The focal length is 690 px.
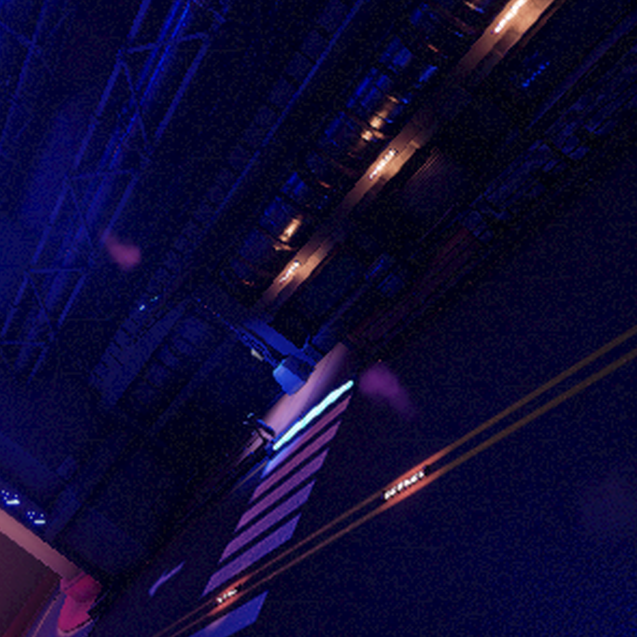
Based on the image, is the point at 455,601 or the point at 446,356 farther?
the point at 446,356

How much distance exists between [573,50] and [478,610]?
14.3 m

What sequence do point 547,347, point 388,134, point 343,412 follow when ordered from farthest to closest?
point 388,134, point 343,412, point 547,347

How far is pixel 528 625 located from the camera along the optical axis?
720 cm

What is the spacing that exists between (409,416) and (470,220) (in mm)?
5328

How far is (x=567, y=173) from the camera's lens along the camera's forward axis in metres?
15.1

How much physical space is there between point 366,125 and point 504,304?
7.87m

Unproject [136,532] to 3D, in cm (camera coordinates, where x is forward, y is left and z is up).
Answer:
(2808, 767, -891)

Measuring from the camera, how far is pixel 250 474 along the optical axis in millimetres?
22845

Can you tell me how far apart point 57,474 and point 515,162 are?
21.9 m

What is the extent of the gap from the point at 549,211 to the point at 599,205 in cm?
206

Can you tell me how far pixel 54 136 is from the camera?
2690 cm

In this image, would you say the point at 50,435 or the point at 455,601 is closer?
the point at 455,601

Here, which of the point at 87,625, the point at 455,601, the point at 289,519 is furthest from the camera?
the point at 87,625

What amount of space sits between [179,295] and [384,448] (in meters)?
13.2

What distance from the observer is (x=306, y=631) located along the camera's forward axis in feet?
37.0

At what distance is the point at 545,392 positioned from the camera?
10.1m

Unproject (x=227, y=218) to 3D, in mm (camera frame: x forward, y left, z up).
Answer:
(20905, 2887, 3081)

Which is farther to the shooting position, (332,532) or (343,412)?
(343,412)

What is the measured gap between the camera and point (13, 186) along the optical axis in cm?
2962

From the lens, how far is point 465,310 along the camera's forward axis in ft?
50.9

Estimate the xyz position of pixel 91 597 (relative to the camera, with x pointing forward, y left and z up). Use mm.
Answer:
(34084, 11663, -14191)

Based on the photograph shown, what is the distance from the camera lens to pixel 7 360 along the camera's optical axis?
93.1 feet
